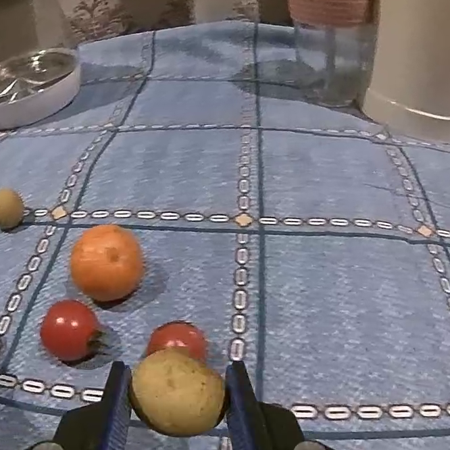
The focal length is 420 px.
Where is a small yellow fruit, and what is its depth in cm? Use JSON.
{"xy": [4, 207], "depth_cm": 27.0}
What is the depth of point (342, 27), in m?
0.323
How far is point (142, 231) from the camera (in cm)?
26.4
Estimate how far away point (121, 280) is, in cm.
21.1
